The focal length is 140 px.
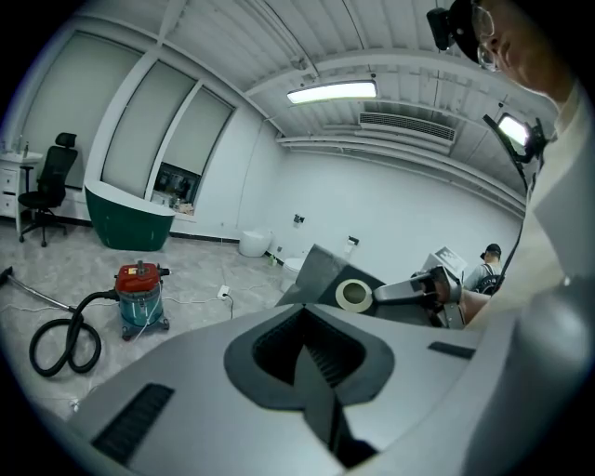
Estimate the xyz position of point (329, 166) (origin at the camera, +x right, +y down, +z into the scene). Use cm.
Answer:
(57.6, -138.1, 256.8)

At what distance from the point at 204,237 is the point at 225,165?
1.403 m

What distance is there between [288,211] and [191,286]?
7.216 feet

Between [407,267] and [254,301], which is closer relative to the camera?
[254,301]

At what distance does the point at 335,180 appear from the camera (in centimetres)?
248.5

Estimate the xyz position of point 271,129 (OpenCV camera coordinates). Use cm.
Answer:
(-62.8, -231.9, 257.5)

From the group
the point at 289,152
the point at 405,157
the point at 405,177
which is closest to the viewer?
the point at 405,157

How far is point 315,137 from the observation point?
224.1 centimetres

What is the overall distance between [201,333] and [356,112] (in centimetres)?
266.9

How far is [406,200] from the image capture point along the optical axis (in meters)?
1.858

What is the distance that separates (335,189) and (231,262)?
220.7 cm

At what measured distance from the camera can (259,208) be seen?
3196mm

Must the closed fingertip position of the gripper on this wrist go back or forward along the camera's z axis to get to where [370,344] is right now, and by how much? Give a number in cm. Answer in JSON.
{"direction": "back", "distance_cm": 5.0}

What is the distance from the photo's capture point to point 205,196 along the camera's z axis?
7.173 feet

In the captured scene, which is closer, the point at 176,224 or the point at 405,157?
the point at 405,157

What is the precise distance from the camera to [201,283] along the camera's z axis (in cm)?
135.2

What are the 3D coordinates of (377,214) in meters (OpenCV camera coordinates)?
(1.238, -0.365, 2.070)

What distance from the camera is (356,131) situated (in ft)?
5.809

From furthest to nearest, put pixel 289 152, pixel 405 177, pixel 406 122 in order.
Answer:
pixel 289 152, pixel 405 177, pixel 406 122

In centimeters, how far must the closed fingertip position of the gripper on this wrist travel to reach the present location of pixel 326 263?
17.9

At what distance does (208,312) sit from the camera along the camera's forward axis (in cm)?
104.0

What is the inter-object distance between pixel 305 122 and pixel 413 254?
9.920 feet

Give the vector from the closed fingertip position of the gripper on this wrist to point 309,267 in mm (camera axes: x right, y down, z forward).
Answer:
(11, 11, 185)

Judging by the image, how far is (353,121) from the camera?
6.069 feet

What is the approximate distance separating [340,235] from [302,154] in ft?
6.650

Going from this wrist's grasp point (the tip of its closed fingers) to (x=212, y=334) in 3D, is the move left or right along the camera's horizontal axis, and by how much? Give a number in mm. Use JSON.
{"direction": "left", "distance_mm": 59}

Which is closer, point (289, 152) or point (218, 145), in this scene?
point (218, 145)
